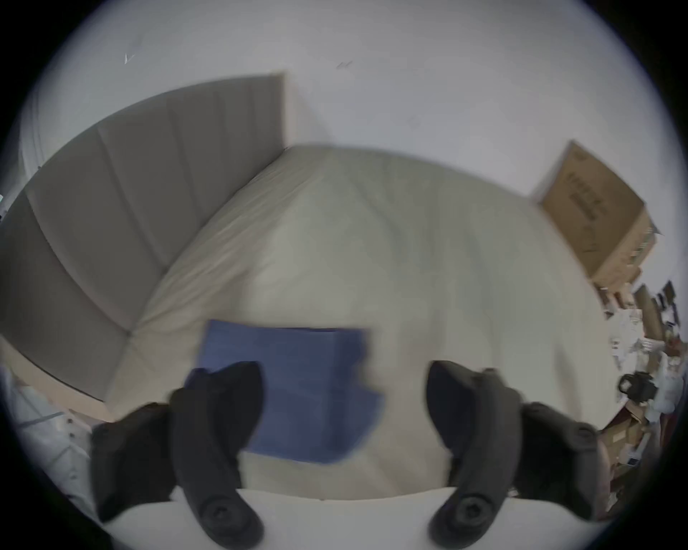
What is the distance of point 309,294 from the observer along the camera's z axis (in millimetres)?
341

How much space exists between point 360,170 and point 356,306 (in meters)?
0.563

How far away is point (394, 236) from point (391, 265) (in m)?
0.094

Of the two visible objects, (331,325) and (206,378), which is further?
(331,325)

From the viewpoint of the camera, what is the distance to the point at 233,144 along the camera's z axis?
467mm

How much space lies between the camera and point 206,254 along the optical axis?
38.0cm

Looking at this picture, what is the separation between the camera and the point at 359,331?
308 millimetres

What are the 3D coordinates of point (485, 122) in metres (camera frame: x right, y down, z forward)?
(0.656, -0.715, 0.611)

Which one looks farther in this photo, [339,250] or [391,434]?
[339,250]

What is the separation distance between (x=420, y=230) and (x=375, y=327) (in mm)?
293

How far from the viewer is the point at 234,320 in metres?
0.297

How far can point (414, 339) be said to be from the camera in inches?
11.99

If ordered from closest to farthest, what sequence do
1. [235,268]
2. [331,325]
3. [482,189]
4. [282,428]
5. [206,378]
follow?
[206,378] → [282,428] → [331,325] → [235,268] → [482,189]

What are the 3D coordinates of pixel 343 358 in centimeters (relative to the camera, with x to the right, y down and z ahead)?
(-0.1, 11.7, 27.3)

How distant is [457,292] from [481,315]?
0.069m

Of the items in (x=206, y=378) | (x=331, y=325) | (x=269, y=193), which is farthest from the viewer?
(x=269, y=193)

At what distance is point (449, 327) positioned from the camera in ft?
1.059

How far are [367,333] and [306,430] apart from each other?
0.167 m

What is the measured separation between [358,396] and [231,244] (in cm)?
39.0

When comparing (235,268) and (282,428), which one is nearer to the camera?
(282,428)

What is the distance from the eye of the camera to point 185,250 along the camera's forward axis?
1.255ft

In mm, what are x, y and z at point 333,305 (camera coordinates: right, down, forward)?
(-19, 49, 333)

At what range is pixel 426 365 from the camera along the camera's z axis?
280 millimetres
